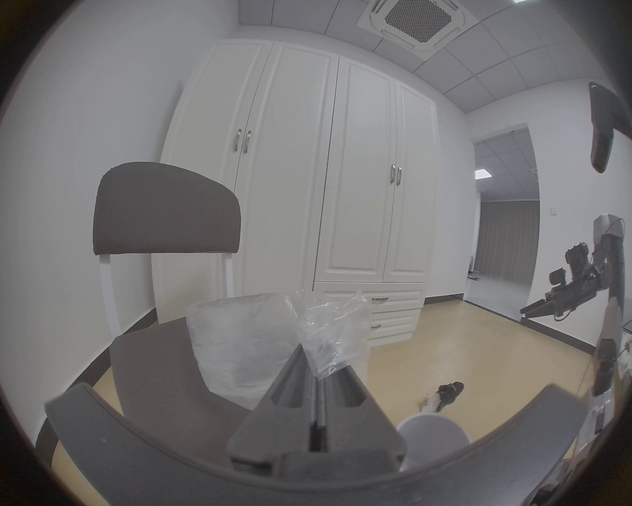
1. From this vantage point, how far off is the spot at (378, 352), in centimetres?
The depth is 94.1 centimetres.
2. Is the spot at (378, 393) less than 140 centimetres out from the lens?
Yes.
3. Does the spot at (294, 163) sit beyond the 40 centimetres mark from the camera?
Yes.
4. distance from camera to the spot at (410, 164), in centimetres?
Estimated at 86.2 centimetres.
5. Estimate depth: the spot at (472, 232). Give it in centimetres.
It's about 190.0 centimetres away.
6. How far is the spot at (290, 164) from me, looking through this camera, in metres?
Somewhere near 0.708 metres.
